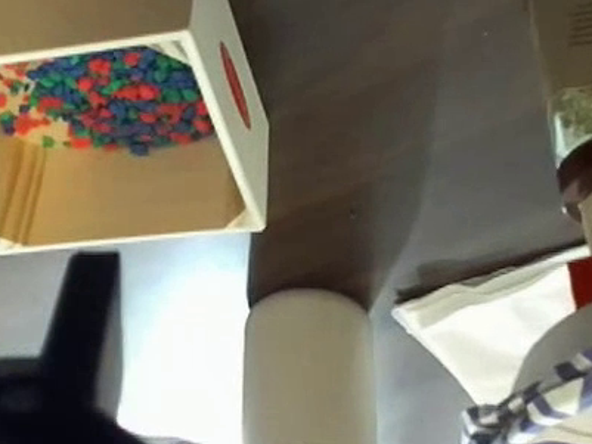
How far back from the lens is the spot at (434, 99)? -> about 0.510m
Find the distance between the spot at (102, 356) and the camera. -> about 0.127m
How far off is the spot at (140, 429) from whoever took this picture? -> about 0.849m
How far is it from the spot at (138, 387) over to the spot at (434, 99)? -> about 0.371m
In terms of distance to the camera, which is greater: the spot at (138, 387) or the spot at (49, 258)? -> the spot at (138, 387)
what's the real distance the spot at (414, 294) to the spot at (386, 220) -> about 0.083m
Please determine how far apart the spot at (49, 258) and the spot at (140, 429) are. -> about 0.256m
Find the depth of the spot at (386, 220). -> about 0.596m
